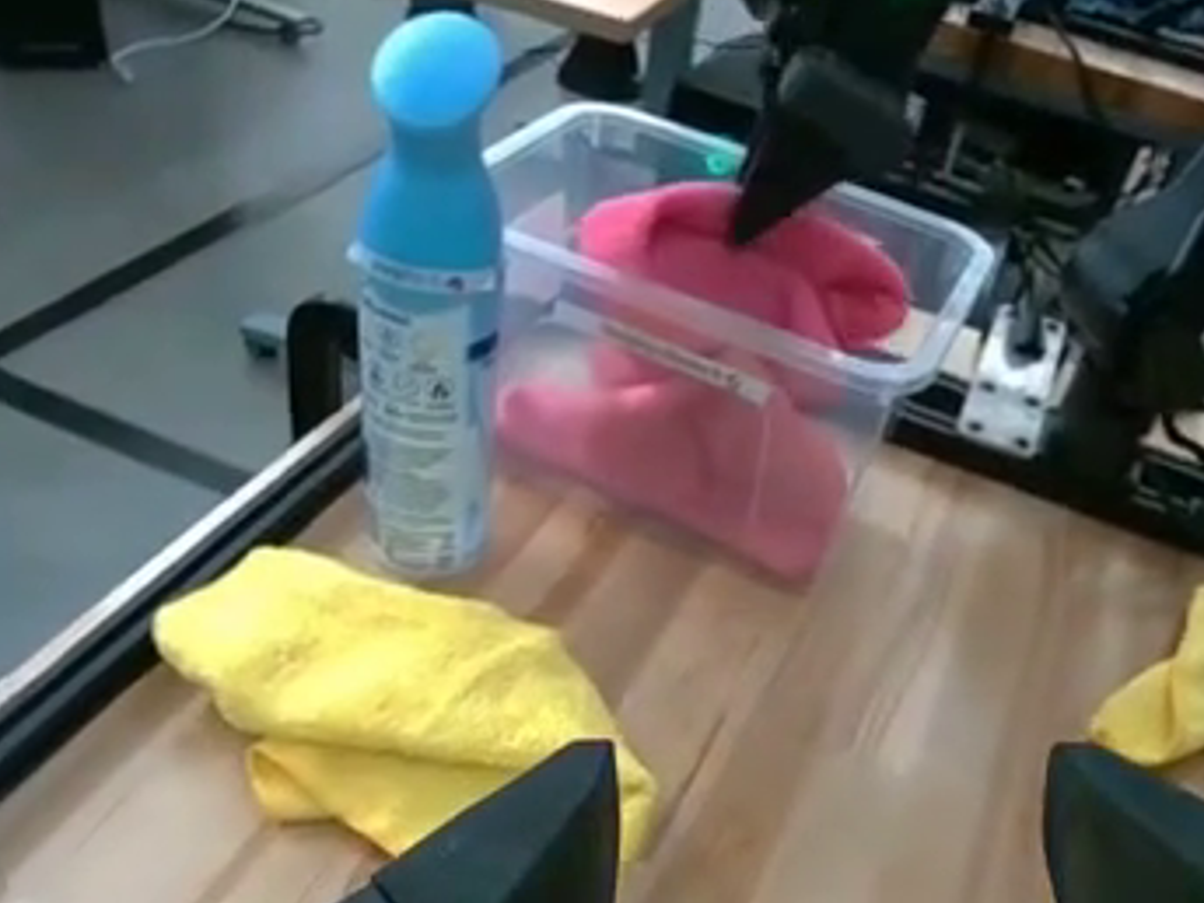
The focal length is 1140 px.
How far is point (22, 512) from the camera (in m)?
1.73
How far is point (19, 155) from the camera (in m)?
2.53
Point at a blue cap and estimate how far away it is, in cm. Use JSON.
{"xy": [435, 71], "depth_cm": 41.1}
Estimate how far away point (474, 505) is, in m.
0.54
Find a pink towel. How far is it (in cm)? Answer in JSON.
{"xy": [715, 453], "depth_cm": 58.9}
